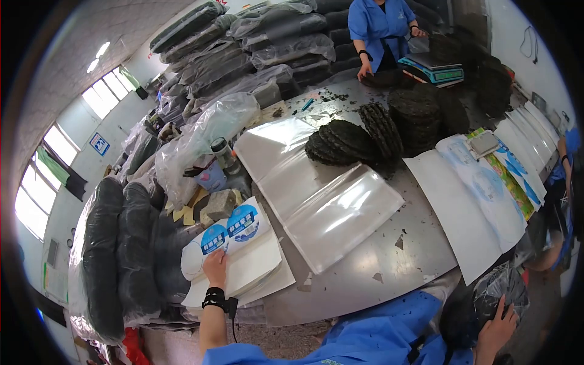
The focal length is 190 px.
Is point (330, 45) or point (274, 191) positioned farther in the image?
point (330, 45)

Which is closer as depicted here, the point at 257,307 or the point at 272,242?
the point at 272,242

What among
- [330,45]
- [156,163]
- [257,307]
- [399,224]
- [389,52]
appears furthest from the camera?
[330,45]

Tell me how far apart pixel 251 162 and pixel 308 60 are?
1.341m

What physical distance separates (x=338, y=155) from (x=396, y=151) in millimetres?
207

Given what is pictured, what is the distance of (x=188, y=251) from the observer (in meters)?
0.613

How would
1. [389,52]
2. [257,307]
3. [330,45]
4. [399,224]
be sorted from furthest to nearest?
1. [330,45]
2. [389,52]
3. [257,307]
4. [399,224]

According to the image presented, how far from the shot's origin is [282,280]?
50.1 centimetres

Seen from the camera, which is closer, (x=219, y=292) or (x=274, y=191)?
(x=219, y=292)

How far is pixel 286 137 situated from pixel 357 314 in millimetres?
718

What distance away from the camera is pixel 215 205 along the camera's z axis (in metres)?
0.631

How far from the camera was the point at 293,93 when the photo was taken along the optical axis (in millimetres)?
1263

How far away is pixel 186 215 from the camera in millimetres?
788

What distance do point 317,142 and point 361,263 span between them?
41.6 centimetres

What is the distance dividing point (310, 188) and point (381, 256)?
33.5cm

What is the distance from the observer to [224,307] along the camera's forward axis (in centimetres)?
42.9

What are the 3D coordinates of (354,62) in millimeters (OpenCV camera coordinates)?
(575, -1388, 1566)

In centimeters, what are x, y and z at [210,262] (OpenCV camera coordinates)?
(-28.2, 21.9, 51.1)

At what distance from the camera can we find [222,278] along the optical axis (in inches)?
20.00

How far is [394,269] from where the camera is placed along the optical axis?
44.7 cm

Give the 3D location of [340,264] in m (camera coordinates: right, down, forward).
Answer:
(0.116, 0.206, 0.509)

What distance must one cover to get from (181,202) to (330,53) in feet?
5.329

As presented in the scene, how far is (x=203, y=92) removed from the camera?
1509mm
